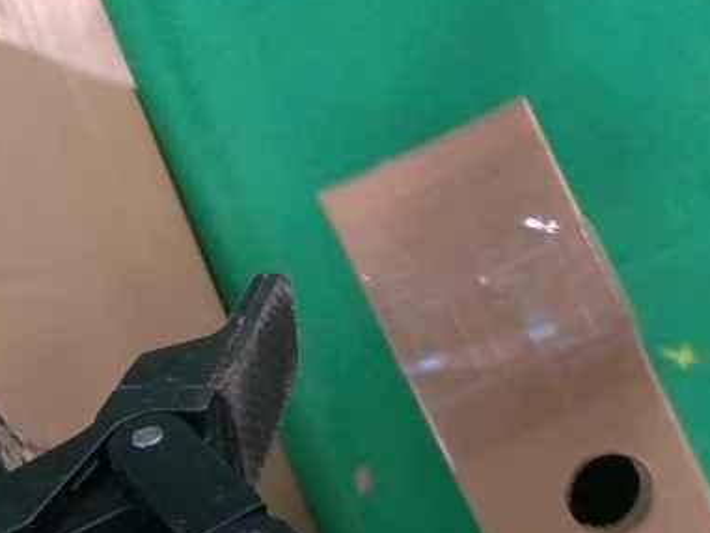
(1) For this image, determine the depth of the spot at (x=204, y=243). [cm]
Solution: Around 42.7 cm
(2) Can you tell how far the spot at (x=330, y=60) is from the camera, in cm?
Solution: Around 40.7 cm
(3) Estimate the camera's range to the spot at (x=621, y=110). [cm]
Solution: Around 38.9 cm
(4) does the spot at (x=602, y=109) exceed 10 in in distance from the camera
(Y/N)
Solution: Y
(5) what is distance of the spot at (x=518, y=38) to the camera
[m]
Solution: Around 0.392 m
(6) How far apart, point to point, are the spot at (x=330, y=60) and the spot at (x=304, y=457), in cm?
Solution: Around 20.4 cm
